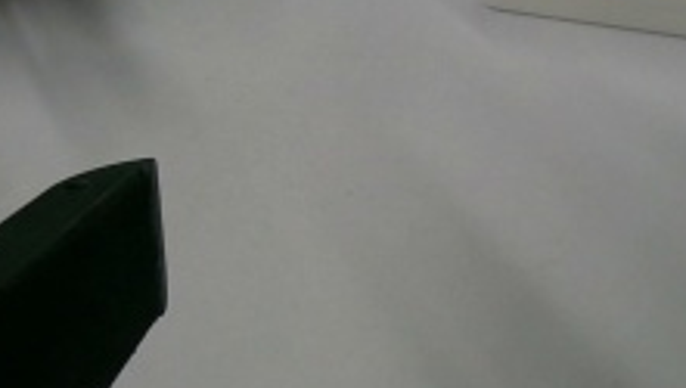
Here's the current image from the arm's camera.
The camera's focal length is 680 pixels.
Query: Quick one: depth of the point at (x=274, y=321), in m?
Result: About 0.22 m from the camera.
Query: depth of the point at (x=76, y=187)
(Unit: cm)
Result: I'd say 9 cm.
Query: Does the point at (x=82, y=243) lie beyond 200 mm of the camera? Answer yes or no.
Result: No.
